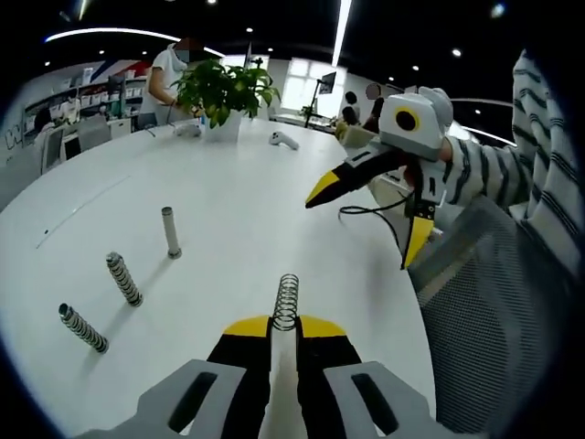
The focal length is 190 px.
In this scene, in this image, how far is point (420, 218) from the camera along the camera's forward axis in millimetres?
153

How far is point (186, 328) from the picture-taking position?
0.130 m

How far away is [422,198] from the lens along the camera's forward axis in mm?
154

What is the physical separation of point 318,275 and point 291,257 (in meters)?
0.040

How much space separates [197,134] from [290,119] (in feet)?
9.532

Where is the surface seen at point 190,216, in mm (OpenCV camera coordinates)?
(-141, -17, 255)

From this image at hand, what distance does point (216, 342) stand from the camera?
129 mm

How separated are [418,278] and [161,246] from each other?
35.7 centimetres

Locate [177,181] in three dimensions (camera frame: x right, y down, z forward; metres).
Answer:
(-0.221, -0.093, 0.336)

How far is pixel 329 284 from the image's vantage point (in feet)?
0.674

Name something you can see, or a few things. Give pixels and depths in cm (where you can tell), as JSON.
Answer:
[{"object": "bare pin", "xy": [169, 231], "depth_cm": 17.0}, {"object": "potted plant", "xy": [219, 86], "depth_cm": 49.5}, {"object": "held spring", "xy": [285, 302]}]

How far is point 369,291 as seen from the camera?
0.207 meters

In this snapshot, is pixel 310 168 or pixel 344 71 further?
pixel 344 71

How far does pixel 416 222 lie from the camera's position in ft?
0.500

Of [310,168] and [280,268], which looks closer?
[280,268]

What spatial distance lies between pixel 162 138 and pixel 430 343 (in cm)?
102.1

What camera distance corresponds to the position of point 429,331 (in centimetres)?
18.2

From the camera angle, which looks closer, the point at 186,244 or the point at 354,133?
the point at 186,244
